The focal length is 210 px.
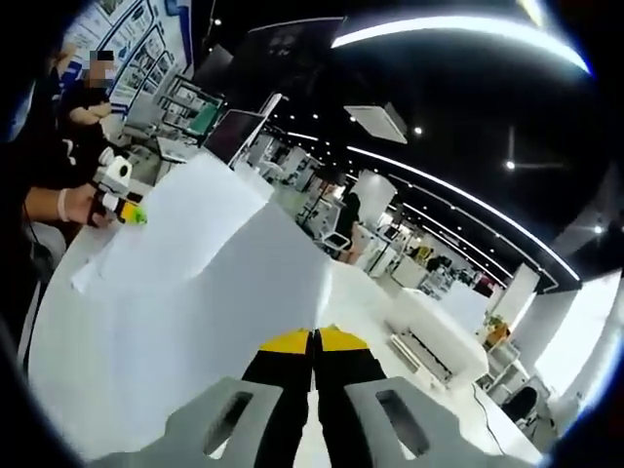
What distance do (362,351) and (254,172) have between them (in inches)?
111.24

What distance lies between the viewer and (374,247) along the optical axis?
11.968 ft

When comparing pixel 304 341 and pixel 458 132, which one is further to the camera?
pixel 458 132

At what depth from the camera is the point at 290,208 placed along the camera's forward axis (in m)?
5.214

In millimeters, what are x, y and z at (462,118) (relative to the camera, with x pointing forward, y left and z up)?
(1841, -1997, 1580)

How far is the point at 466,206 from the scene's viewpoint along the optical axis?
408.9 centimetres

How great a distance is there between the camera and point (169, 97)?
9.603 feet

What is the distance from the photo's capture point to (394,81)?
2.048m

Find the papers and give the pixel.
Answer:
(210,283)

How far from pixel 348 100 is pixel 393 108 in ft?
3.338

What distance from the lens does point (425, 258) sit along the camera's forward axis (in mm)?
5051

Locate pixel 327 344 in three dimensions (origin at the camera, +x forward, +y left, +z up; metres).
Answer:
(0.089, -0.007, -0.052)

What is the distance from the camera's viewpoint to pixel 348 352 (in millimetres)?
81

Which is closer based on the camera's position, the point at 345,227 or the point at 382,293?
the point at 382,293

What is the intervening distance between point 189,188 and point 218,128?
2.261 ft

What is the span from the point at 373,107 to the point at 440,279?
169.57 inches

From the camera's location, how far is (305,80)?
51.8cm
